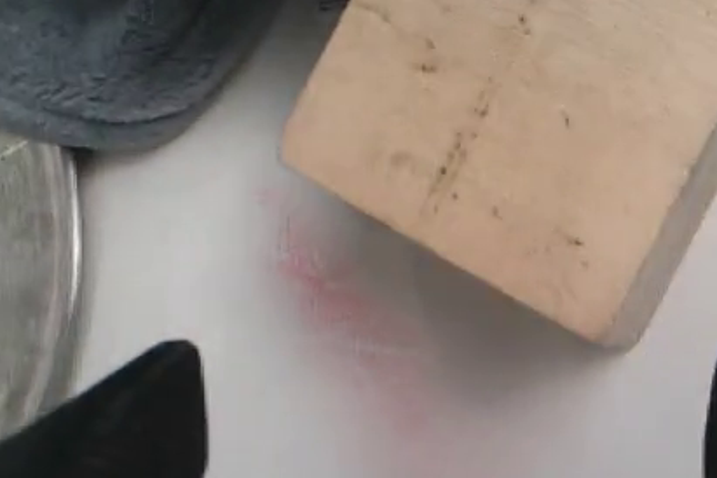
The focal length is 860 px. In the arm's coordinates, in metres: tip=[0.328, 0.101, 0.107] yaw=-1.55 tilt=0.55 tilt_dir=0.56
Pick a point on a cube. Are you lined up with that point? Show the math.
Cube: at (532, 105)
Spot straight below the gripper: (576, 379)
Gap right in the image ≈ 0.002 m
Gap up in the image ≈ 0.059 m
Image right, in the arm's axes = (cos(yaw), sin(yaw)) = (cos(-1.55), sin(-1.55)) = (0.021, -1.000)
Image up, in the arm's axes = (-sin(yaw), cos(yaw)) = (1.000, 0.021)
Move = gap right × image right + gap up × image up = 0.002 × (0.021, -1.000) + 0.059 × (1.000, 0.021) = (0.059, -0.001) m
Goal = tip + move = (0.328, 0.101) + (0.059, -0.001) = (0.387, 0.100) m
Length of the move = √(0.059² + (-0.001)²) = 0.059 m
Lined up (within 0.02 m)? 0.059 ≥ 0.02, so no
